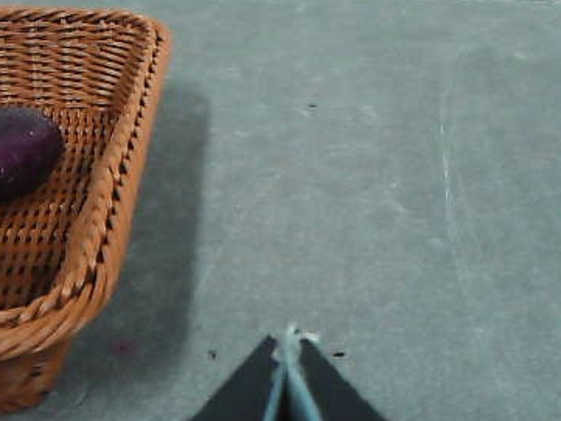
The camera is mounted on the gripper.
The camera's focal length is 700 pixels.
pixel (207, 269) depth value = 338 mm.
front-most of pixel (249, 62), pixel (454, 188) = Pixel (454, 188).
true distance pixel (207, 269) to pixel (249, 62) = 259 mm.
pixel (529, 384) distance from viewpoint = 289 mm.
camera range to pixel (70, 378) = 277 mm.
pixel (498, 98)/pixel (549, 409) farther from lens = Pixel (498, 98).
